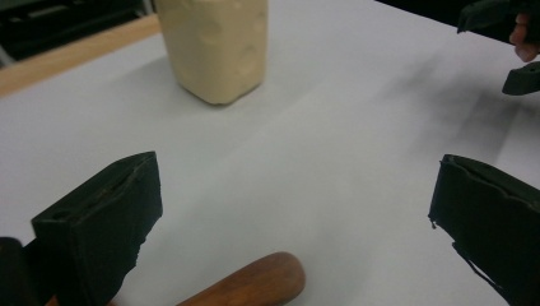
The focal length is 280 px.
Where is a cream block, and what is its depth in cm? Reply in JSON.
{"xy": [214, 29], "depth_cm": 22.5}
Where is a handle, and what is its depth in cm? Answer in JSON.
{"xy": [266, 283], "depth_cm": 16.6}
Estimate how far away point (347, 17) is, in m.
0.445
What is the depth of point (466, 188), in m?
0.076
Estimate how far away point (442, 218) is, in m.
0.085
